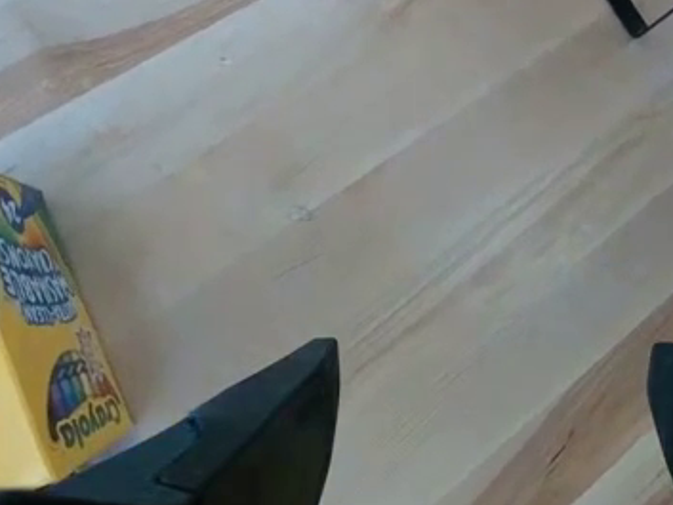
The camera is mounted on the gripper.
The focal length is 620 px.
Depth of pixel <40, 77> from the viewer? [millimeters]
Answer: about 270 mm
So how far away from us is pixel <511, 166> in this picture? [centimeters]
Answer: about 28.8 cm
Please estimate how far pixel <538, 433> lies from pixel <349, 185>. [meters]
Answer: about 0.144 m
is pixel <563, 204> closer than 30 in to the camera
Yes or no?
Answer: yes
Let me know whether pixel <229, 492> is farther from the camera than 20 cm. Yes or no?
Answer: no
